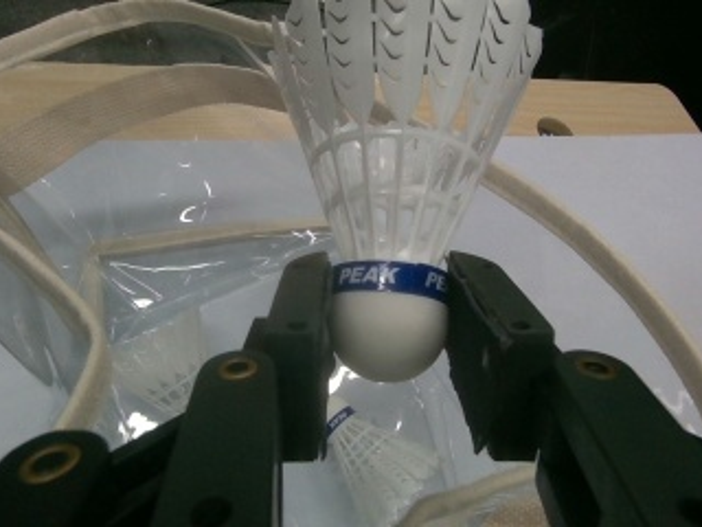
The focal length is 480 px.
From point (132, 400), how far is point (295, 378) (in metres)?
0.246

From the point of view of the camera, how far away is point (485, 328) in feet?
0.258

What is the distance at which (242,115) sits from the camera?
39.5 centimetres

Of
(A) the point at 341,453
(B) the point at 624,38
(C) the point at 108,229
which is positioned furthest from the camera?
(B) the point at 624,38

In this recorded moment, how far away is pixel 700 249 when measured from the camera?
0.496 metres

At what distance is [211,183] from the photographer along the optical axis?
14.08 inches

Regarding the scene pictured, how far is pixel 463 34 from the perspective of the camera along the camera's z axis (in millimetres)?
80

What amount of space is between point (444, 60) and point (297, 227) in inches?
11.18

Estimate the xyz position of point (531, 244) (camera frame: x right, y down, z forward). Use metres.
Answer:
(0.161, -0.017, 0.427)

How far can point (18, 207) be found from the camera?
0.219 metres

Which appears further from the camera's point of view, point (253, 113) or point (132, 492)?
point (253, 113)

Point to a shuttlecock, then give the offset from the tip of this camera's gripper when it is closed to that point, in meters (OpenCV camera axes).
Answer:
(393,187), offset (-0.001, -0.020, -0.027)

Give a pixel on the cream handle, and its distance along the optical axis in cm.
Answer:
[34, 271], 13.1 cm

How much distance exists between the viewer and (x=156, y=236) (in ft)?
1.044

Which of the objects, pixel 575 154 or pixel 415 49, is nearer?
pixel 415 49

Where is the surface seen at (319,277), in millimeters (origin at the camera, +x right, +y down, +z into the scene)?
(-6, 3, 92)

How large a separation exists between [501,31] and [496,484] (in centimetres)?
8.3

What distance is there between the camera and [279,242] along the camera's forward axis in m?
0.351

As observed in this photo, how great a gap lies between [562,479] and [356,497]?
23.0 centimetres
